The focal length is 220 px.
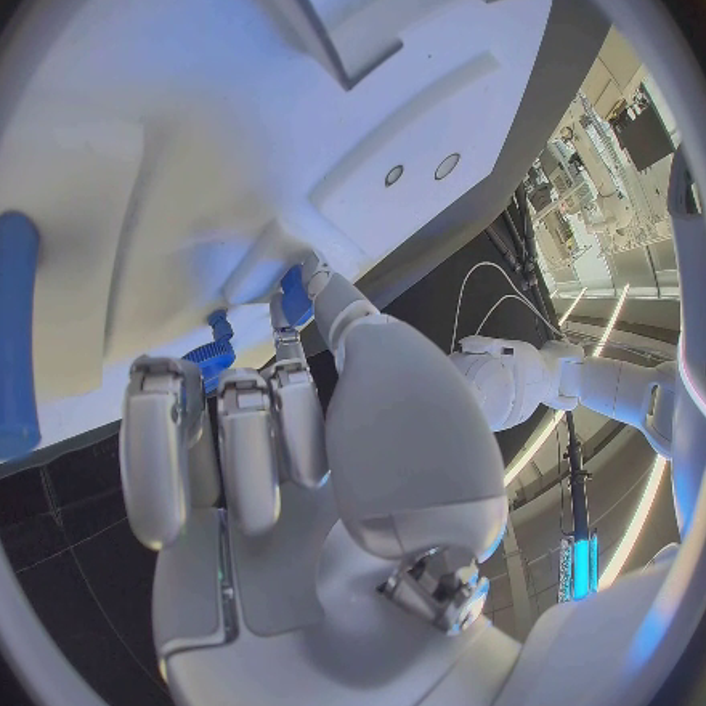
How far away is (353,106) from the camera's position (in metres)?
0.063

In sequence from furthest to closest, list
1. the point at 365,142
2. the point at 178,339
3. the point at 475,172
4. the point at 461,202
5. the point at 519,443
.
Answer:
1. the point at 519,443
2. the point at 461,202
3. the point at 475,172
4. the point at 178,339
5. the point at 365,142

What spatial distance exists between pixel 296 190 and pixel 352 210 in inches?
1.50

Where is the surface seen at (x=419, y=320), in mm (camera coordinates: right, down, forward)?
(213, -83, 670)

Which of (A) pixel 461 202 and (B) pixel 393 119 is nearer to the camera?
(B) pixel 393 119

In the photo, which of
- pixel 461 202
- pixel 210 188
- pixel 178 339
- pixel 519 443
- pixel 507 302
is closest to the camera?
pixel 210 188

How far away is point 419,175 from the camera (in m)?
0.116

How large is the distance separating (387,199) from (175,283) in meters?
0.125

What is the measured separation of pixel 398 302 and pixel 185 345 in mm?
614

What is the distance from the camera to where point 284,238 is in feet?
0.337

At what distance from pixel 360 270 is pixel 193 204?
17.6 cm

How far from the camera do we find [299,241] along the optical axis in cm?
11.3

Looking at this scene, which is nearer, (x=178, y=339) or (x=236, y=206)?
(x=236, y=206)

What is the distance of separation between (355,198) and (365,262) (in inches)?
4.28

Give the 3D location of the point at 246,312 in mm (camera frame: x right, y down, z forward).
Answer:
(-81, -25, 150)

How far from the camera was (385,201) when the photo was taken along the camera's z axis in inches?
4.86

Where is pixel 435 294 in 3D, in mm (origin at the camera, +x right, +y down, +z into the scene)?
(257, -144, 636)

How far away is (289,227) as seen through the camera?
10.0cm

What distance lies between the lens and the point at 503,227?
57.8cm

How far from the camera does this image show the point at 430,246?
33.4 centimetres

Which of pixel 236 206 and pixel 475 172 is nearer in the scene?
pixel 236 206

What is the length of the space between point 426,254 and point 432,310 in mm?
309

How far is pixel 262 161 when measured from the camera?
63 millimetres
